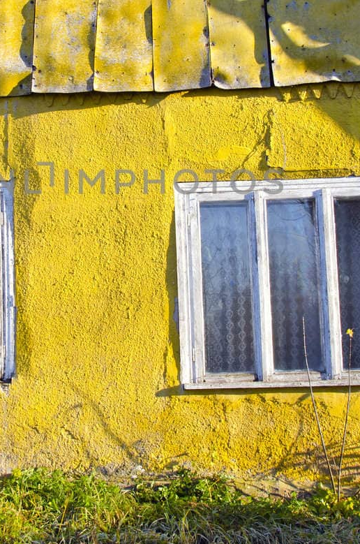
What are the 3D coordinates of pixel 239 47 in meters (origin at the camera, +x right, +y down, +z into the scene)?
(0.41, -1.53, 5.49)

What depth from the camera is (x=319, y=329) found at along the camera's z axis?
5.64 metres

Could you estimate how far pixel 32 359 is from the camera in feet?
18.2

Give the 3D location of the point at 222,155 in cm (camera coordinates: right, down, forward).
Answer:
(29, -79, 553)

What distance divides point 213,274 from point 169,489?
1.40 meters

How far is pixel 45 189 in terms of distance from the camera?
18.2 ft

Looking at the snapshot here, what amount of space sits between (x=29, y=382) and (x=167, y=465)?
1.05m

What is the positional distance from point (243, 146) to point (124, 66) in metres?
0.97

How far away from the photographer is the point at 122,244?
554cm

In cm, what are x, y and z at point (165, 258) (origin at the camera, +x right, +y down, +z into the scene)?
(-10, -10, 552)

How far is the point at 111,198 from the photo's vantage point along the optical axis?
5.54 m

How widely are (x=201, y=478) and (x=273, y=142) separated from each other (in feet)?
7.35

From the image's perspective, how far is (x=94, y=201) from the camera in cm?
554

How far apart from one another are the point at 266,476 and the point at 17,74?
314cm

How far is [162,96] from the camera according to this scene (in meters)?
5.51

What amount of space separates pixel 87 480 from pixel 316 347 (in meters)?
1.73

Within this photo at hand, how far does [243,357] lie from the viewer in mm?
5631

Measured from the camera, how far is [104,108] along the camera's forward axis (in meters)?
5.51
